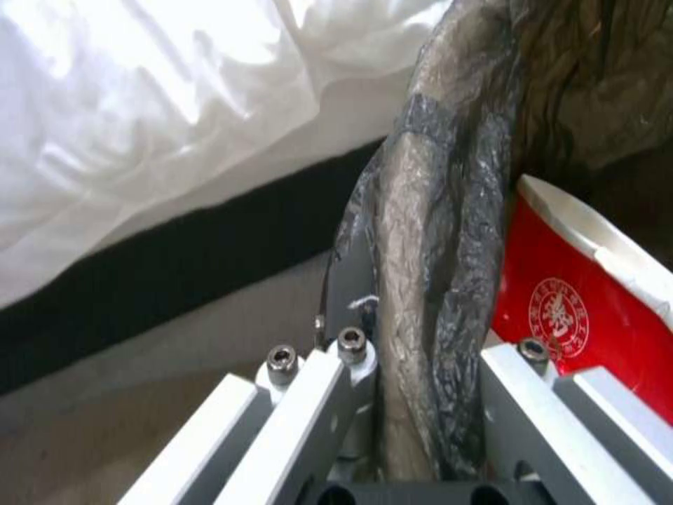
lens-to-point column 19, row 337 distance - 38.3 centimeters.
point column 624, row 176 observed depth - 20.3 centimeters.
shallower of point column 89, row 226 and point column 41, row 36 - Point column 41, row 36.
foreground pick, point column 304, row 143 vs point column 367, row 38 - Point column 367, row 38.
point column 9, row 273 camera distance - 29.6 centimeters.
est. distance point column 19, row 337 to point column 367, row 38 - 45.3 centimeters.
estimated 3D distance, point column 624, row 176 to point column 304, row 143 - 29.2 centimeters.
